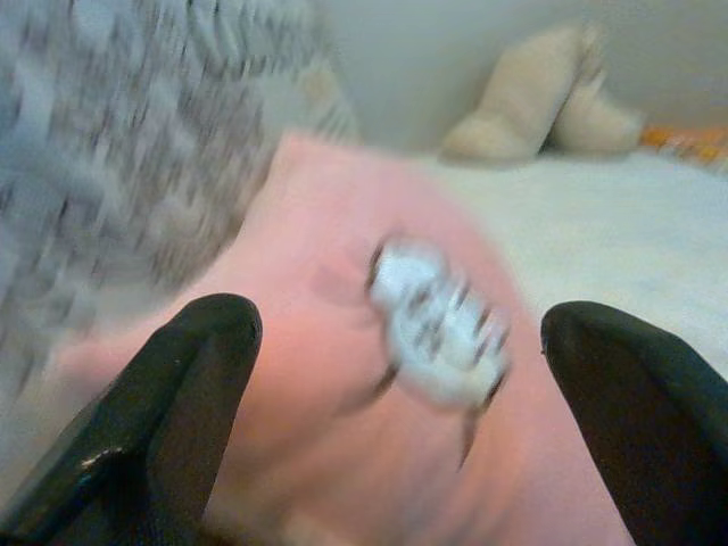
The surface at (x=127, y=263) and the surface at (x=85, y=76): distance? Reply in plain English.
Straight-line distance, the surface at (x=127, y=263) to the surface at (x=85, y=76): 0.093 m.
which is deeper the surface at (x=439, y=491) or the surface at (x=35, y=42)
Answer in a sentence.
Comparing how far the surface at (x=439, y=491) and the surface at (x=35, y=42) are from the camera, the farther is the surface at (x=35, y=42).
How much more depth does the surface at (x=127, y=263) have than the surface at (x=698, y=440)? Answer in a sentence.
Measured from the camera, the surface at (x=127, y=263) sits behind the surface at (x=698, y=440) by 0.149 m.
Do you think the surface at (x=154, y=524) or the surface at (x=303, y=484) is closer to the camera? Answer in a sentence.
Of the surface at (x=303, y=484) and the surface at (x=154, y=524), the one nearer the lens is the surface at (x=154, y=524).
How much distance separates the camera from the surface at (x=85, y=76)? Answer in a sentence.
The surface at (x=85, y=76) has a depth from the camera of 0.218 m.
